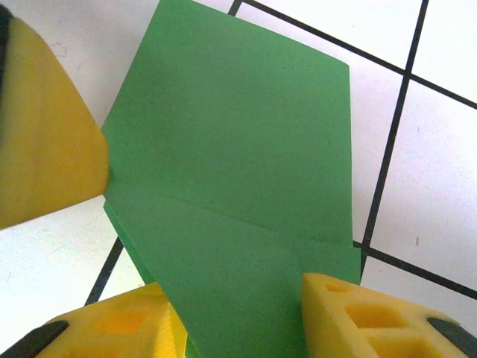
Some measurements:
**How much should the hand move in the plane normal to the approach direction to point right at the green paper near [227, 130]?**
Go 0.7 cm left and 3.6 cm up.

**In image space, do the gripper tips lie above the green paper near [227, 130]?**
No.

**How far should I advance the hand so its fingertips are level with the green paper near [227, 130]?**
Around 5.2 cm to go.

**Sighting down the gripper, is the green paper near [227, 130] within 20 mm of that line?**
no

